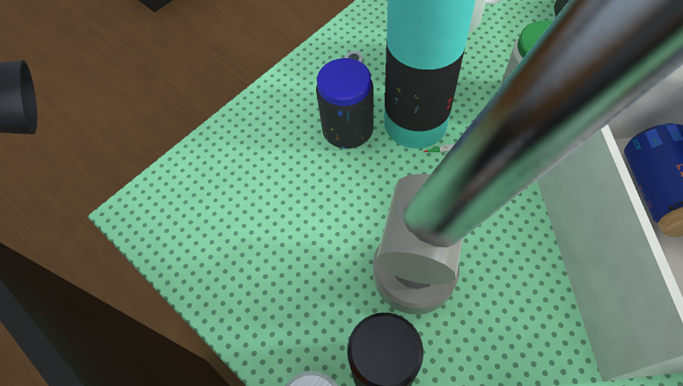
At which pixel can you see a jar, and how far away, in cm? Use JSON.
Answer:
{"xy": [675, 180], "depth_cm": 54.1}

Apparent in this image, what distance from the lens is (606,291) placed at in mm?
484

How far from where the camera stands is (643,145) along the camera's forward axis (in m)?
0.58

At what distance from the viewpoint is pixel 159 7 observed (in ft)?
6.27

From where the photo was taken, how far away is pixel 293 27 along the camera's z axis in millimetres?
1835

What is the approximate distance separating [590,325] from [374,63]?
0.45m

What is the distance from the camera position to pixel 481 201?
0.33 m

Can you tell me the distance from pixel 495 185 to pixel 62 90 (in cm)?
183.2

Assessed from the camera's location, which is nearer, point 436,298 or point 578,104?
point 578,104

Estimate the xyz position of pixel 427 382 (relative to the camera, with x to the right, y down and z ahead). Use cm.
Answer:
(9.1, 20.1, 52.5)

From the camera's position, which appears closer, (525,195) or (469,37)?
(525,195)

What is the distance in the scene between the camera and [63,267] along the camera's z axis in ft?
4.71

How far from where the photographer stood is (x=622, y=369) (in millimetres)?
471

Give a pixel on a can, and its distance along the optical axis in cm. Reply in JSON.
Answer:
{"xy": [385, 355], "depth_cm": 42.3}

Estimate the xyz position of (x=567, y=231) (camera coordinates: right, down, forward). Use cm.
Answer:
(25.8, 4.4, 55.8)

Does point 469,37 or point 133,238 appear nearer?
point 133,238

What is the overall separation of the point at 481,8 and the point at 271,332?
54.6 cm

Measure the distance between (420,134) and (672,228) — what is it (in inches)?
12.10

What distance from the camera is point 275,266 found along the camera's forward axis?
1.954 feet
